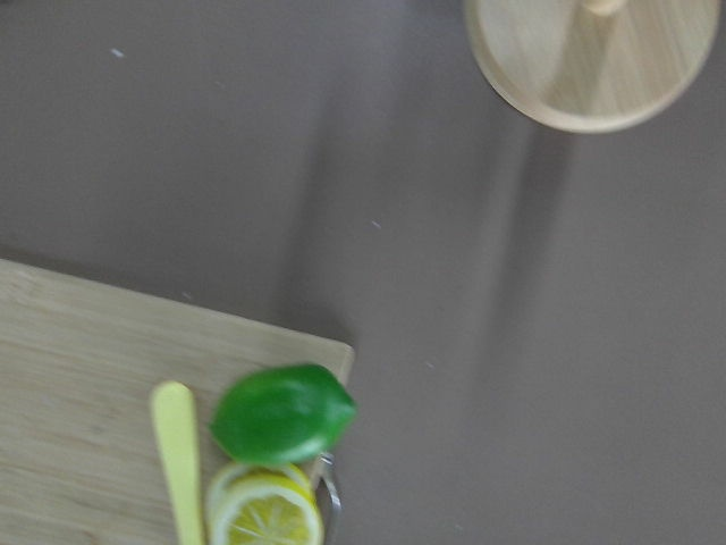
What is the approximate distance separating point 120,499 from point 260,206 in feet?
0.595

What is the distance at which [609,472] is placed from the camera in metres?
0.318

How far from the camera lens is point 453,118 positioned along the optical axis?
31.0cm

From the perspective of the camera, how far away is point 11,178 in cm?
30.0

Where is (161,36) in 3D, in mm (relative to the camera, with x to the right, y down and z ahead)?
(-117, -135, 301)

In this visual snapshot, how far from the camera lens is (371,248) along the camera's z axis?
0.309 meters

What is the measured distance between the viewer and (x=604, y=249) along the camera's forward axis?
1.033 feet

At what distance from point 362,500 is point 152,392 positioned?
13.7cm

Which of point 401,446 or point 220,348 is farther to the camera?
point 401,446

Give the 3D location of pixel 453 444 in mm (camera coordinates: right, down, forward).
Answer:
(53, 104, 314)

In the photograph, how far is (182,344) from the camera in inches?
11.42

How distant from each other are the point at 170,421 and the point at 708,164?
34.7cm

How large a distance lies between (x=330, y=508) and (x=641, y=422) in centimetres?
19.4

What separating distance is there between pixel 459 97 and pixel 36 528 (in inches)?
13.50

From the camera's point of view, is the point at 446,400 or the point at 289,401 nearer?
the point at 289,401

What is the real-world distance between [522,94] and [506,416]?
0.190 metres

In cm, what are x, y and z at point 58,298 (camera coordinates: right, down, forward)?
(-16.8, 1.5, 28.7)

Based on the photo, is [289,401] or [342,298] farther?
[342,298]

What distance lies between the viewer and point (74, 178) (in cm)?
30.1

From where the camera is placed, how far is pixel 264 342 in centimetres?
29.2

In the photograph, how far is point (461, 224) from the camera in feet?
1.021
